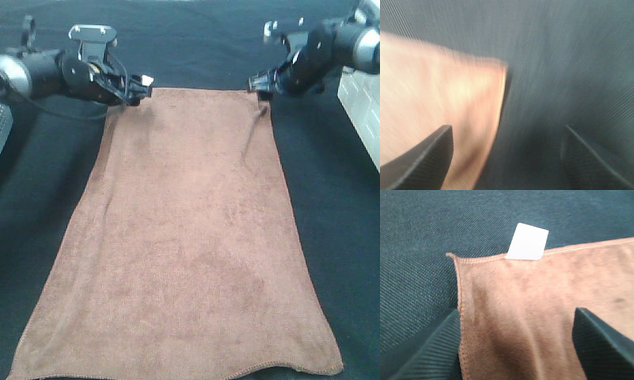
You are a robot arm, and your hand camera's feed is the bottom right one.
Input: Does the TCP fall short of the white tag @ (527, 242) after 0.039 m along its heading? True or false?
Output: True
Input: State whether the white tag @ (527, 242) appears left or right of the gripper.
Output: Right
